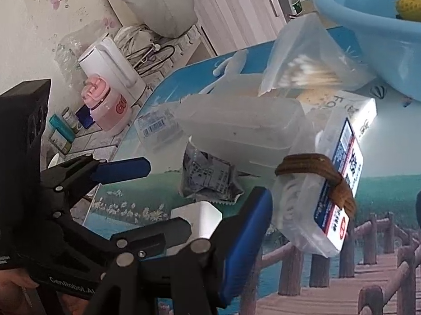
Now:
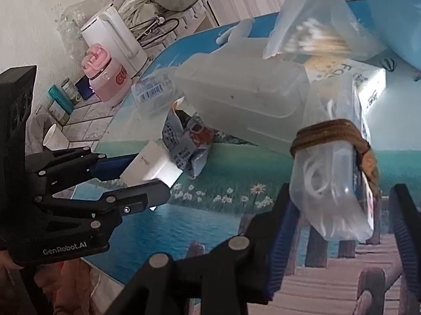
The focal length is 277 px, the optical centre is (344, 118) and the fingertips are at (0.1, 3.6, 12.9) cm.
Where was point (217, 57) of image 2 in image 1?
[214, 97]
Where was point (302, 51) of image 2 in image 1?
[295, 86]
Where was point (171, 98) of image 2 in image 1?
[173, 131]
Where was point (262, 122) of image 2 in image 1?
[265, 155]
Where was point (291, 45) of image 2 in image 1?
[284, 81]
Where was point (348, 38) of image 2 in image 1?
[338, 71]
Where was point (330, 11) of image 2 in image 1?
[319, 47]
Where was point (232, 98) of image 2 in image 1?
[234, 134]
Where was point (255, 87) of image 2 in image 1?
[256, 123]
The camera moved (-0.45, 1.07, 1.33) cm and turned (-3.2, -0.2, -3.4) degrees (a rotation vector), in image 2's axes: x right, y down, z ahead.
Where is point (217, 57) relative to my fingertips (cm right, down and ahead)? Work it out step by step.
Match in image 1: (214, 97)
Lens distortion: too large to triangulate
Depth ≈ 18.1 cm
Right of the camera ≈ -9.1 cm
Down from the camera ≈ -4.4 cm
From the fingertips = (right, down, depth) - fingertips = (-9.1, -4.4, 18.1) - (0.1, 3.6, 12.9) = (-9.2, -8.0, 5.2) cm
If I closed now, would that point be between the fingertips? no
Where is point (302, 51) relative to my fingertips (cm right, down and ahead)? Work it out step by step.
Match in image 1: (295, 86)
Lens distortion: too large to triangulate
Depth ≈ 20.6 cm
Right of the camera = (x - centre x) * depth / focal length = (302 - 344) * 20.6 / 277 = -3.1 cm
Down from the camera = (y - centre y) * depth / focal length = (51 - 118) * 20.6 / 277 = -5.0 cm
From the fingertips = (right, down, depth) - fingertips = (-3.1, -5.0, 20.6) - (0.1, 3.6, 12.9) = (-3.2, -8.6, 7.7) cm
If I closed now, would that point be between the fingertips? no
